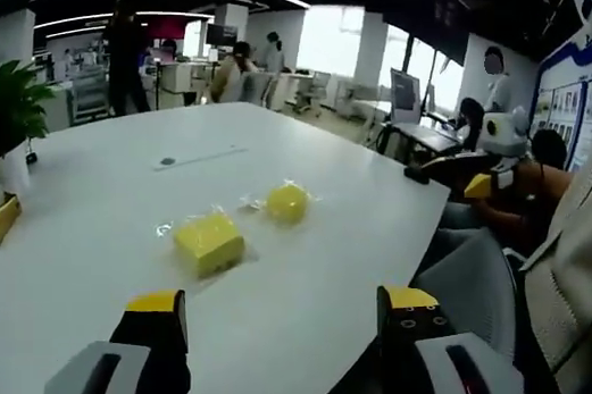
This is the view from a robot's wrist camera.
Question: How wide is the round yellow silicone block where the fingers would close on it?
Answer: 7.7 centimetres.

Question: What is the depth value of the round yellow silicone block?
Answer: 45.4 centimetres.

